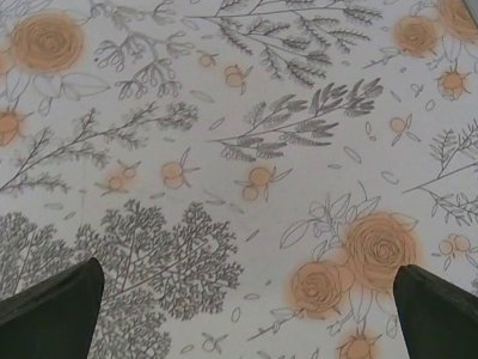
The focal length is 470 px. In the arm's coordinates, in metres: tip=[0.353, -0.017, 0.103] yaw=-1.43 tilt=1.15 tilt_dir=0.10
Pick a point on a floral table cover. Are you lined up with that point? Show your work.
Floral table cover: at (258, 120)
Spot straight below the gripper: (232, 303)
Error right in the picture ~ 0.012 m
Error up in the picture ~ 0.102 m
Picture right, in the arm's axes = (cos(yaw), sin(yaw)) = (cos(-1.43), sin(-1.43)) = (0.140, -0.990)
Picture up, in the arm's axes = (-sin(yaw), cos(yaw)) = (0.990, 0.140)
Move = error right * picture right + error up * picture up = 0.012 * (0.140, -0.990) + 0.102 * (0.990, 0.140) = (0.103, 0.002) m
Goal = tip + move = (0.353, -0.017) + (0.103, 0.002) = (0.456, -0.015) m
Distance to move = sqrt(0.103**2 + 0.002**2) = 0.103 m
Lined up (within 0.02 m)? 0.103 >= 0.02, so no
